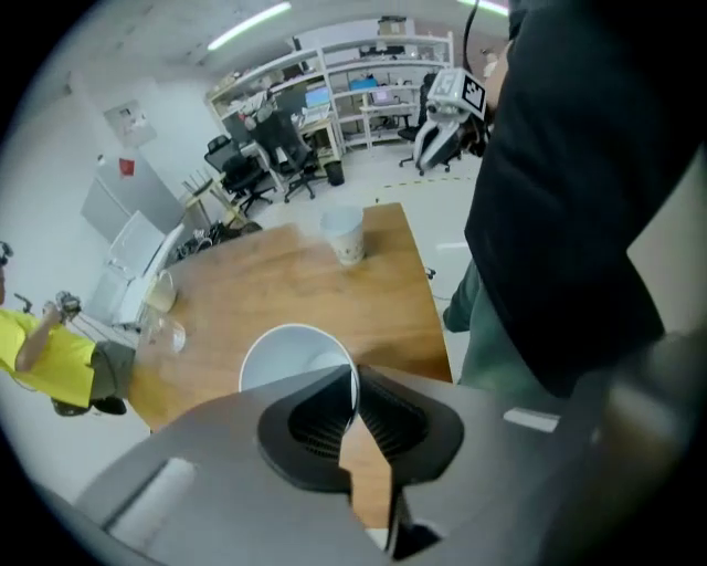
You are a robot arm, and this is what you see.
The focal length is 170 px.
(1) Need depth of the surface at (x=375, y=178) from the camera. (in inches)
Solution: 76 inches
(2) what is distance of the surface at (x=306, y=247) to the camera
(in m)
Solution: 0.37 metres
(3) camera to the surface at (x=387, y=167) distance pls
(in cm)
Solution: 203 centimetres
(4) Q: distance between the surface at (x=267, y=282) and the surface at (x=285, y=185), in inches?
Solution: 99 inches
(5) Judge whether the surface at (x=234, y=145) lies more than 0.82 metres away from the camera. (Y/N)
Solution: Y
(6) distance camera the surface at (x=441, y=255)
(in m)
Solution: 1.19 metres
